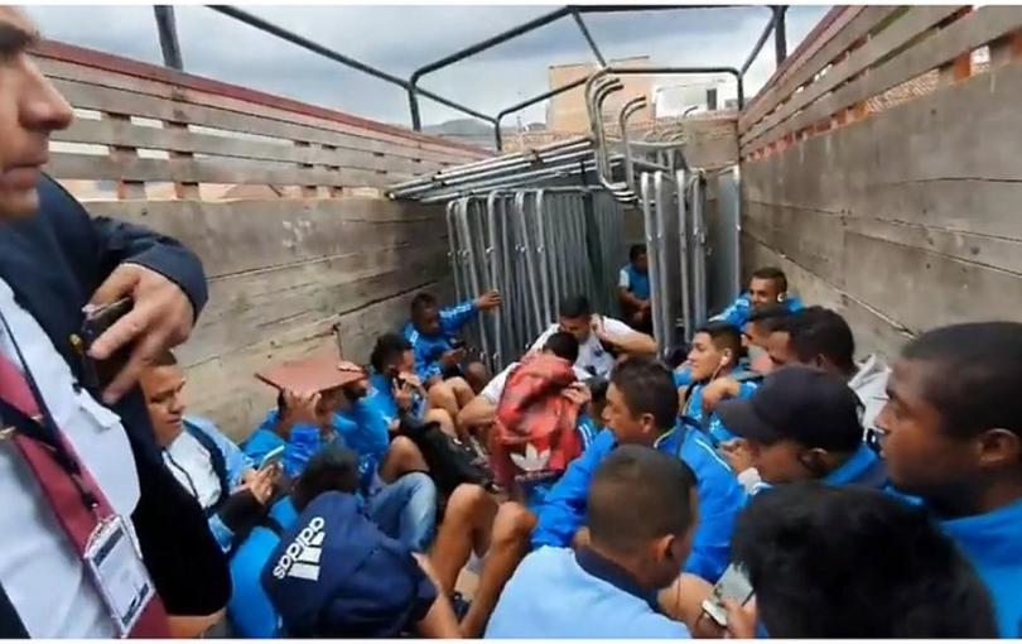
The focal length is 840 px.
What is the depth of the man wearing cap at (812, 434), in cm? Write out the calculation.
Edges: (715, 408), (888, 481)
True size ≈ 38.3 cm
Size in the image = √((888 - 715)² + (481 - 408)²) = 188 px
Depth = focal length × true size / size in the image = 840 × 38.3 / 188 = 171.1 cm
